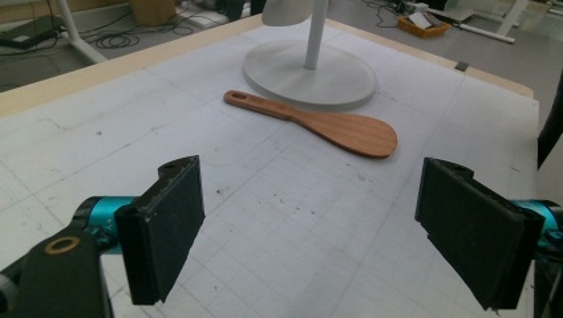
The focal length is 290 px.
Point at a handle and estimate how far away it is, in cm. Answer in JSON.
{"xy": [243, 100], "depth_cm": 36.6}
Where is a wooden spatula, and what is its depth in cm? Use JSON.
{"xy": [359, 133], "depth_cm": 34.4}
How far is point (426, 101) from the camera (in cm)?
43.4
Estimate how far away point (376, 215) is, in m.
0.265
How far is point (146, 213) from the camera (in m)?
0.062
